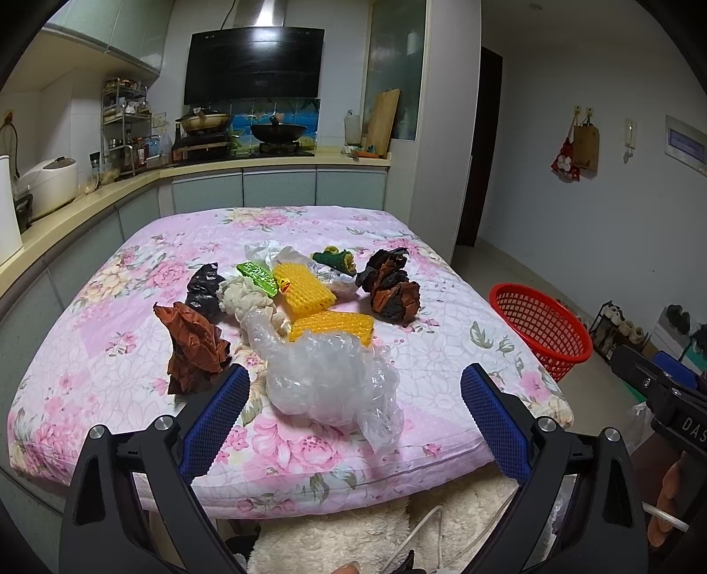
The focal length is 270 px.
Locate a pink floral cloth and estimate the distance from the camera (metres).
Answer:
(133, 283), 0.327 metres

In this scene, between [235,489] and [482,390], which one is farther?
[235,489]

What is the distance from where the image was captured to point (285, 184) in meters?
1.22

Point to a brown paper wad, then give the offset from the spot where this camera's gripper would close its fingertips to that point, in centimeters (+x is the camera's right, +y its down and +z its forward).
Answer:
[195, 345], offset (-11.1, 0.2, 3.6)

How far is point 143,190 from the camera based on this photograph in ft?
2.72

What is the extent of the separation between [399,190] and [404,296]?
1.12m

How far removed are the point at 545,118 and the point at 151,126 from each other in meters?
2.88

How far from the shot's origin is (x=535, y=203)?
1820 mm

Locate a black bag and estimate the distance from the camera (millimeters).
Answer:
(206, 292), 270 millimeters

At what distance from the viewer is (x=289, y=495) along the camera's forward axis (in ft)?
0.48

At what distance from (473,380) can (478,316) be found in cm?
25.2

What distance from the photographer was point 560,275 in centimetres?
171.1

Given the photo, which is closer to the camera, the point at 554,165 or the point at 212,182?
the point at 212,182

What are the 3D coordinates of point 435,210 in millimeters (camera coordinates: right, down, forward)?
(404, -404, 1251)

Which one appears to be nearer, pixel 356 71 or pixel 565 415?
pixel 565 415

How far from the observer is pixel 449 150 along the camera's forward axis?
3.586 feet

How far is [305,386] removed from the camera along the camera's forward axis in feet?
0.55

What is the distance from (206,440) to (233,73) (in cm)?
184.3

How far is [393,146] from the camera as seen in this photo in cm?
125.4

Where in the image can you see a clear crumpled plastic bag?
(327,380)

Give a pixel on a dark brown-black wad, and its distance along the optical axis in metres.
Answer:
(391, 287), 0.306 metres

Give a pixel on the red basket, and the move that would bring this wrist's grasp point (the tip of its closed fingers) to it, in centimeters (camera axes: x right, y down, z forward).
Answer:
[541, 334], offset (37.0, 4.5, 30.8)

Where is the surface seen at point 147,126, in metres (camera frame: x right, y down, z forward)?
(-1.292, -1.045, 1.092)
